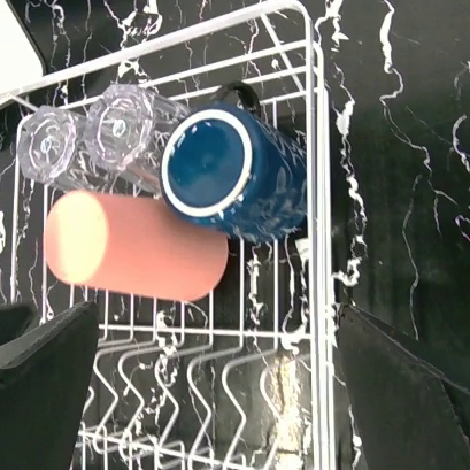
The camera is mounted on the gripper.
### Approaching the salmon-pink tumbler at pixel x=121, y=244 to sweep it over to the navy mug at pixel x=233, y=175: come at it from the left or right, in camera terms?
Left.

### Looking through the camera, which side of the navy mug at pixel x=233, y=175 does the salmon-pink tumbler at pixel x=121, y=244 not sit on, right or left?
Right.

